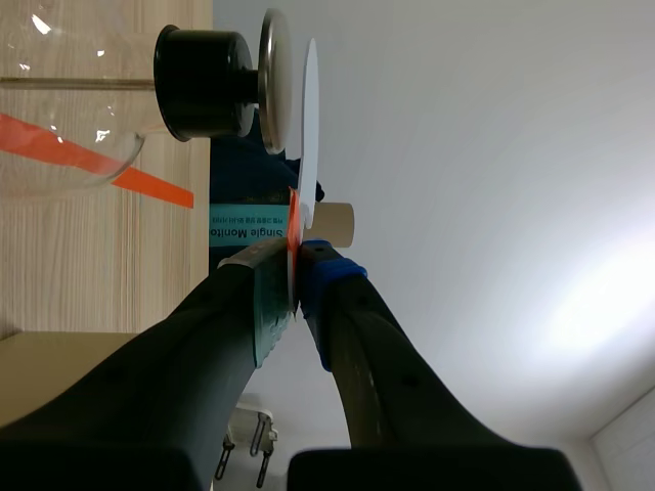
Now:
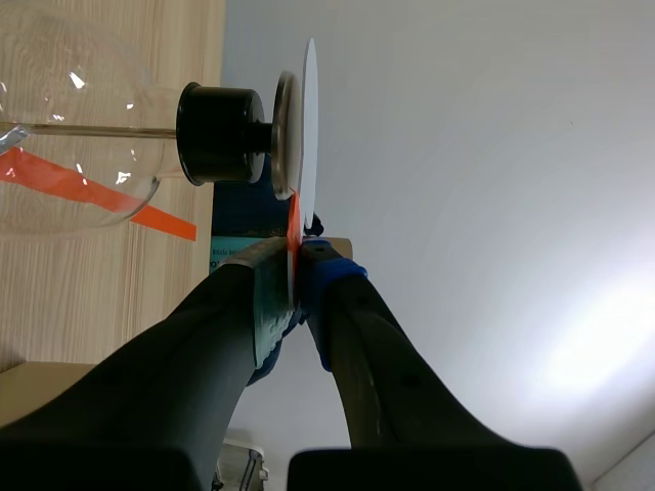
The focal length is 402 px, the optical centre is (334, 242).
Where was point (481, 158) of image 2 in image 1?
[484, 116]
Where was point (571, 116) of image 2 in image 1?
[579, 69]
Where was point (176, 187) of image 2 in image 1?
[169, 152]
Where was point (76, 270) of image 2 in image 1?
[68, 238]
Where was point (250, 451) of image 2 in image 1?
[259, 414]
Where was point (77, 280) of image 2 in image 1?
[70, 249]
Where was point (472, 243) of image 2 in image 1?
[474, 206]
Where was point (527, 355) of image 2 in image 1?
[529, 316]
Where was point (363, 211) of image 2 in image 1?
[364, 175]
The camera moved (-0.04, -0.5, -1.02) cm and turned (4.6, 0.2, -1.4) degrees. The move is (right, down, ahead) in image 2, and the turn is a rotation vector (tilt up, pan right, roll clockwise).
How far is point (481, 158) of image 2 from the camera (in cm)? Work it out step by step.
Match in image 1: (484, 116)
Lens distortion: small
With the camera's turn undone = (484, 116) rotated by (-4.6, -0.2, 1.4) degrees = (482, 154)
Disparity in y = 154 - 158 = -4 px, too small to triangulate
Estimated depth ≈ 102.1 cm
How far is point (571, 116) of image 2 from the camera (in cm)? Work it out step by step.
Match in image 1: (579, 69)
Lens distortion: small
With the camera's turn undone = (579, 69) rotated by (-4.6, -0.2, 1.4) degrees = (573, 112)
Disparity in y = 112 - 116 = -4 px, too small to triangulate
Estimated depth ≈ 95.2 cm
